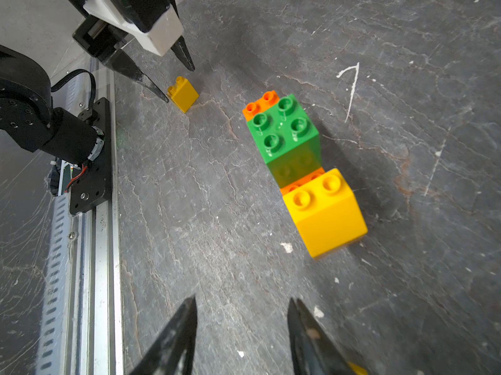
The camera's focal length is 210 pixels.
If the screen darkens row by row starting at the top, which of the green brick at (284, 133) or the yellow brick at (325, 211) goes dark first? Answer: the green brick
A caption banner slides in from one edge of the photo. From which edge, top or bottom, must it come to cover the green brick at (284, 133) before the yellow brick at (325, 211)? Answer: top
